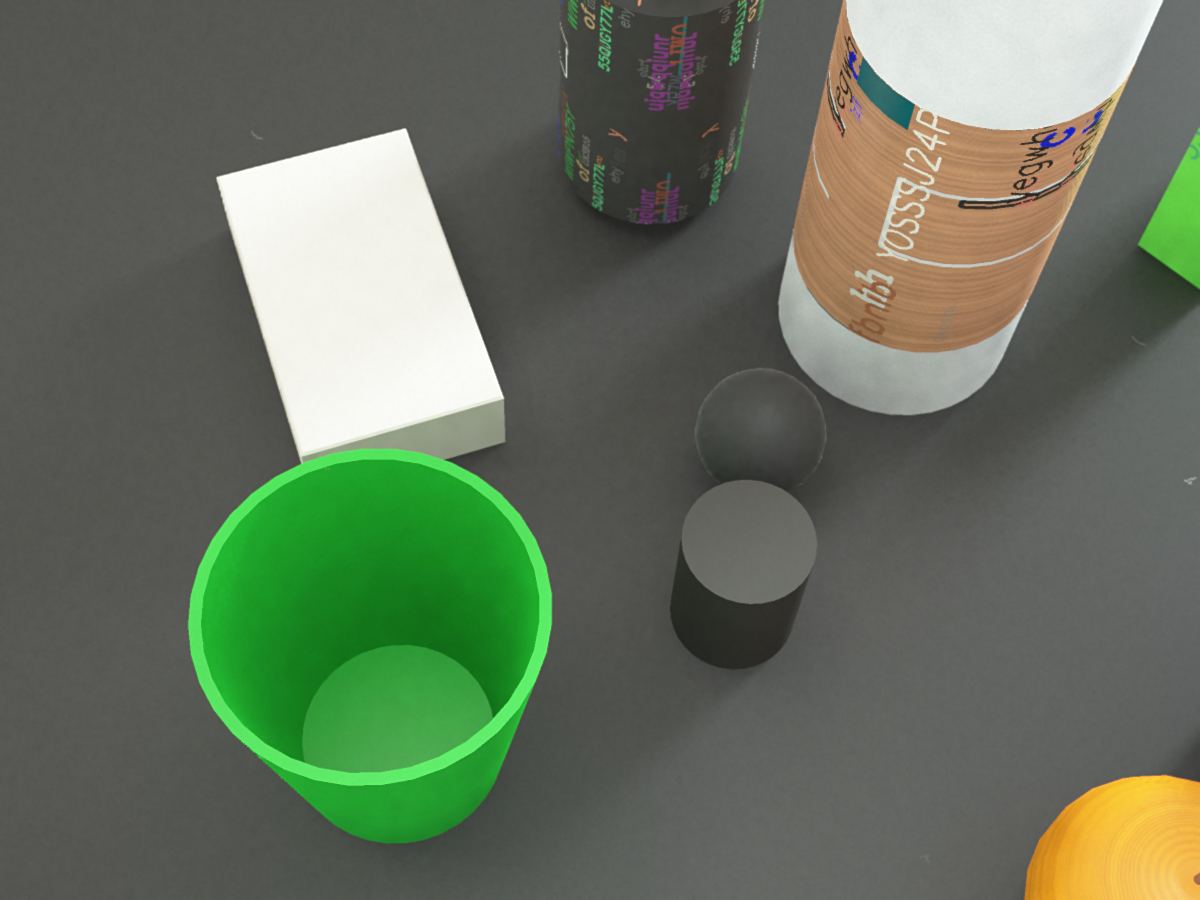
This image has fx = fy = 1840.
I'm wondering how far the cylinder seen at column 741, row 573 is from the cup seen at column 374, row 636. (in centimetres) Answer in a sentence. -> The distance from the cup seen at column 374, row 636 to the cylinder seen at column 741, row 573 is 11.1 cm.
Estimate the real-world distance between the point at column 310, row 465 and the ball seen at column 761, row 429. (in centimetres) Answer in a sentence. -> distance from the point at column 310, row 465 to the ball seen at column 761, row 429 is roughly 14.4 cm
What's the distance from my viewpoint to the ball seen at column 761, row 429 in centimetres? Answer in a sentence. -> In this image, the depth of the ball seen at column 761, row 429 is roughly 54.2 cm.
What's the depth of the cup seen at column 374, row 636 in this frame in centimetres? Answer in a sentence. -> The cup seen at column 374, row 636 sits 53.8 cm from the camera.
What is the distance between the camera and the point at column 416, row 17 in centimetres? Answer in a sentence. -> In this image, the depth of the point at column 416, row 17 is roughly 65.6 cm.
In three-dimensional space, how far apart are the point at column 822, row 113 and the box seen at column 362, row 303 in centimetres? Answer in a sentence. -> A straight line from the point at column 822, row 113 to the box seen at column 362, row 303 would be 15.4 cm long.
What distance separates the box seen at column 362, row 303 from the camera in centimetres? Answer in a sentence. -> In camera coordinates, the box seen at column 362, row 303 has a depth of 56.7 cm.
For this image, determine the depth of the point at column 310, row 465. (in centimetres) Answer in a sentence. -> The camera sees the point at column 310, row 465 at a depth of 46.3 cm.
